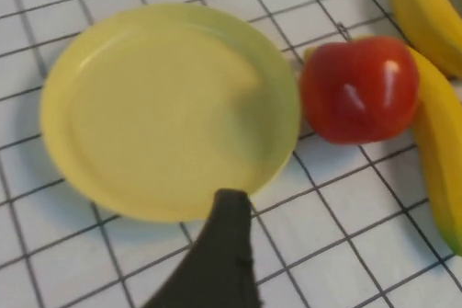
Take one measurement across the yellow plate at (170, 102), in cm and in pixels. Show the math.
Actual span ≈ 18.2 cm
Edges: (58, 167), (280, 54)
Span in pixels = √((280 - 58)² + (167 - 54)²) = 249 px
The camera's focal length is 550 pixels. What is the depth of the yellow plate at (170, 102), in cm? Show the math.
Distance from the camera = focal length × actual span / span in pixels = 550 × 18.2 / 249 = 40.2 cm
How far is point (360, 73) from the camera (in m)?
0.34
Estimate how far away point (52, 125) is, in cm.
38.4
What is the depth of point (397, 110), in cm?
34.3
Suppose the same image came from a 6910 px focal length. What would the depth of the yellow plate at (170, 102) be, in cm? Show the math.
Distance from the camera = focal length × actual span / span in pixels = 6910 × 18.2 / 249 = 505.1 cm
